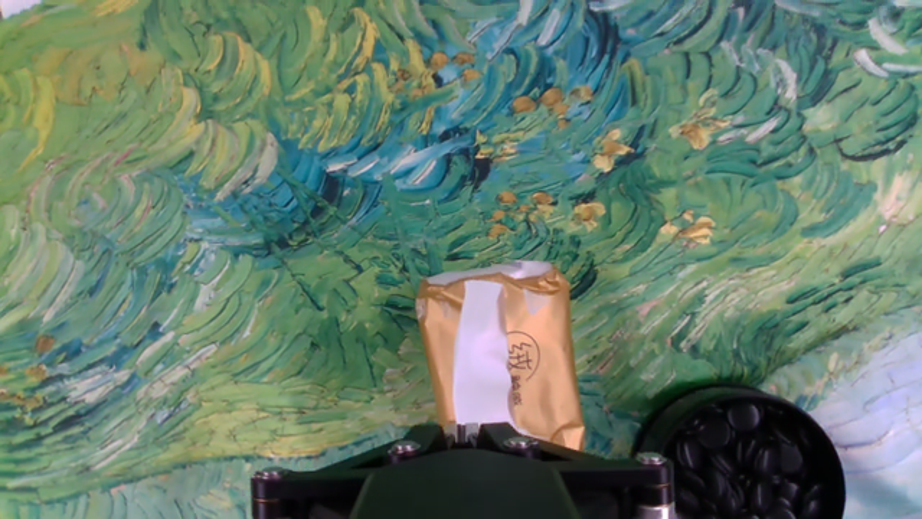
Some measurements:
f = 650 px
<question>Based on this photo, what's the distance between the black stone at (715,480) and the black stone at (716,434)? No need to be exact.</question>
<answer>About 28 mm.</answer>
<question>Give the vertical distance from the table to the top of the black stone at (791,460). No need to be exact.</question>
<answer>About 39 mm.</answer>
